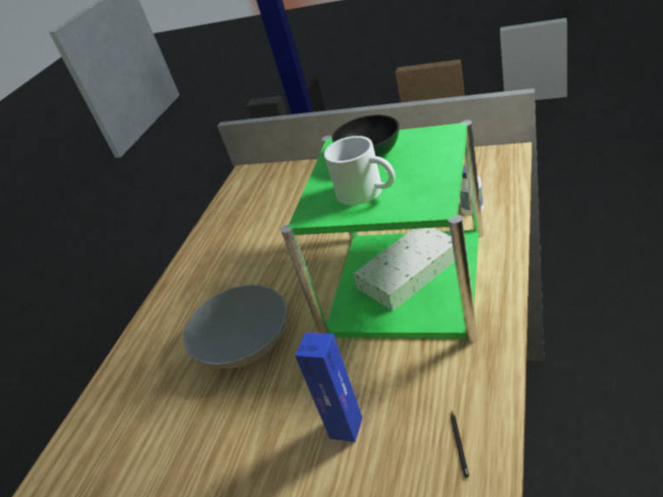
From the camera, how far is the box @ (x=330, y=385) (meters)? Approximately 0.790 m.
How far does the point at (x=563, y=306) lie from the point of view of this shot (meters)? Approximately 1.980 m.
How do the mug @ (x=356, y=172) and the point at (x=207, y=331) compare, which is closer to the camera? The mug @ (x=356, y=172).
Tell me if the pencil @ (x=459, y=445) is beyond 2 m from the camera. No.
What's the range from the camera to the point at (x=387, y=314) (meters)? Approximately 1.032 m.
